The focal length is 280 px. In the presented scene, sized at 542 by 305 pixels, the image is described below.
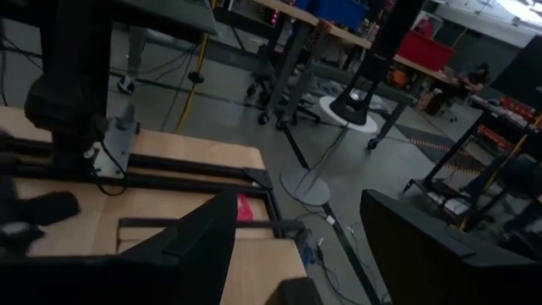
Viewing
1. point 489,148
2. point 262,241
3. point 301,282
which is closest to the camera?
point 301,282

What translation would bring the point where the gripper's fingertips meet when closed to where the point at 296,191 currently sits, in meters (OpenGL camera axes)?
(0.154, -0.250, -1.824)

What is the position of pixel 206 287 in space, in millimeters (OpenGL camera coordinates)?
(-18, -36, -73)

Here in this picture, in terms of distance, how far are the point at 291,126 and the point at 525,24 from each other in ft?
13.773

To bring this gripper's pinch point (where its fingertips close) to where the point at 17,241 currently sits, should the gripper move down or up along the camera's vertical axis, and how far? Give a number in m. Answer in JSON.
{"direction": "down", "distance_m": 0.059}

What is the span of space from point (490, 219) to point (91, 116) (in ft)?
9.605

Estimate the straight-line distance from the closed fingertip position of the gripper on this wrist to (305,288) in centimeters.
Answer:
13.3

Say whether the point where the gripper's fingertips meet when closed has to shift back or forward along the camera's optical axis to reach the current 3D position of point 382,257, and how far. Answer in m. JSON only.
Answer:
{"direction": "back", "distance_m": 0.020}

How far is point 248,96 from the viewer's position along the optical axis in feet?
9.606

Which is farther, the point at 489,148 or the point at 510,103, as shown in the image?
the point at 489,148

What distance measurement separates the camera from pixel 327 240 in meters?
1.704

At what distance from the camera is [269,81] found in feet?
9.456

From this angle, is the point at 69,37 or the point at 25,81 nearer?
the point at 69,37

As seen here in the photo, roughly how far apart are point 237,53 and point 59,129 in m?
2.466

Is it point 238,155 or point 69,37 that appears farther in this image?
point 238,155

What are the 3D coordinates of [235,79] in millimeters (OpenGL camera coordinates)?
(-427, 847, -3148)

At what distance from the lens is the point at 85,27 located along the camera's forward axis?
368 mm

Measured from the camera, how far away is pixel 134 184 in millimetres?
506

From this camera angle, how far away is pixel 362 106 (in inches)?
65.33

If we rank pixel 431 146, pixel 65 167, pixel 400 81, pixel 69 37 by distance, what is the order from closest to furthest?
pixel 69 37
pixel 65 167
pixel 400 81
pixel 431 146

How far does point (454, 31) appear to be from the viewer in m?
4.896

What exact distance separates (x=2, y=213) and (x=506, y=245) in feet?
6.674

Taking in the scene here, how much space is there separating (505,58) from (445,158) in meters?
3.087

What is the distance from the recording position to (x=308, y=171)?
212.9 centimetres

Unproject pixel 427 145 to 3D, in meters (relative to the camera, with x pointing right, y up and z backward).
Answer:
(2.124, 0.112, -3.784)

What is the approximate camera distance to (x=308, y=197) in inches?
76.17

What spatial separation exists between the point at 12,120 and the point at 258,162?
1.659ft
